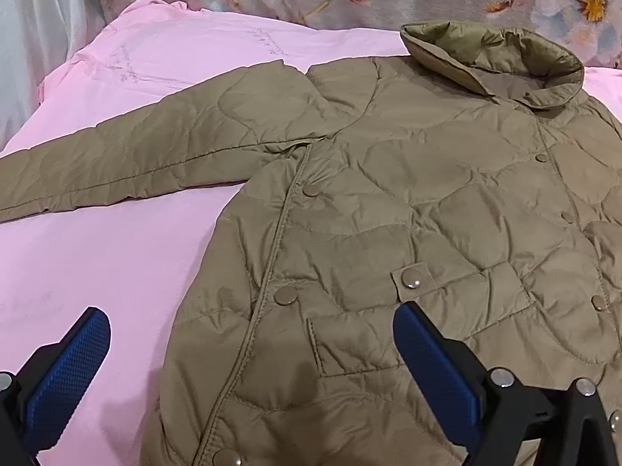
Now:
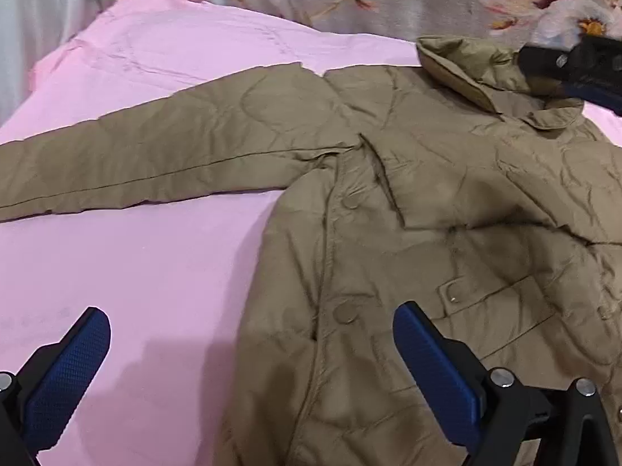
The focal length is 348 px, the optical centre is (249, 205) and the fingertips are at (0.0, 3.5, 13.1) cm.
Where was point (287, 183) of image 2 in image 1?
[251, 174]
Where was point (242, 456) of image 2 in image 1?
[166, 426]
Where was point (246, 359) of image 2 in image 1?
[178, 333]
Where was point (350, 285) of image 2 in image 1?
[293, 268]
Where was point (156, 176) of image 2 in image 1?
[138, 175]
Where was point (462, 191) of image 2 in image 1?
[433, 175]
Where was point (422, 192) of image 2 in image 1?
[387, 177]
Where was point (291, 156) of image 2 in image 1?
[261, 150]
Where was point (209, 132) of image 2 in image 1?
[188, 131]
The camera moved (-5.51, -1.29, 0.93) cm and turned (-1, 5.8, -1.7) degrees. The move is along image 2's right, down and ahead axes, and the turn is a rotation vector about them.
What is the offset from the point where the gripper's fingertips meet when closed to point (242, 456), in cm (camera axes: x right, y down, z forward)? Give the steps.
Match in image 1: (166, 426)
Lens distortion: too large to triangulate
Estimated depth ≈ 12.8 cm
Right of the camera ≈ -0.3 cm
Down from the camera ≈ 11.4 cm
From the fingertips = (right, down, depth) - fingertips = (-0.3, 11.4, 12.8) - (0.0, 3.5, 13.1) = (-0.3, 7.9, -0.3) cm
Would the fingertips close on that exact spot? no
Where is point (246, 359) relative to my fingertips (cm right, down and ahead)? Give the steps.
Match in image 1: (178, 333)
Lens distortion: small
Without the rotation = (178, 333) rotated by (1, -5.8, 1.7) degrees = (137, 327)
Shift in x = 137 - 246 = -109 px
Pixels from centre = 137 - 249 = -112 px
Depth = (focal length × move right - pixels from centre × move ahead) / shift = (348 × (-5.51) - (-112) × 0.93) / (-109) = (-1917.48 - (-104.16)) / (-109) = -1813.32 / (-109) = 16.6 cm
Right of the camera ≈ -0.2 cm
Down from the camera ≈ 7.9 cm
From the fingertips = (right, down, depth) - fingertips = (-0.2, 7.9, 16.6) - (0.0, 3.5, 13.1) = (-0.2, 4.4, 3.5) cm
Would the fingertips close on that exact spot? no
